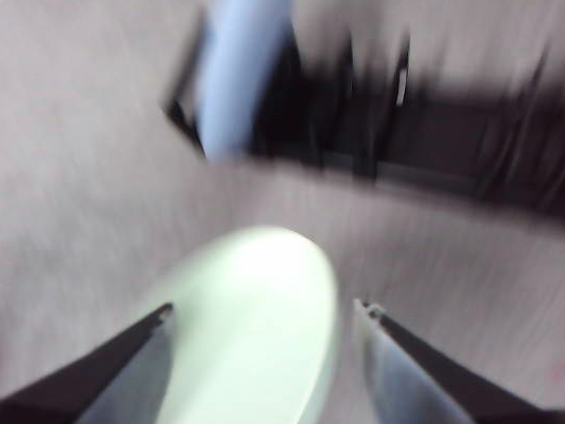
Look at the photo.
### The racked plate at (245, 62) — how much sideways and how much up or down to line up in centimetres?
left by 2.2 cm, up by 5.5 cm

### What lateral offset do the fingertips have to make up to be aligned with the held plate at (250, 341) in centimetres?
left by 1.4 cm

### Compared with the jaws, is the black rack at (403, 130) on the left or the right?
right

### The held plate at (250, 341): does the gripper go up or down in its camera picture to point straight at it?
down

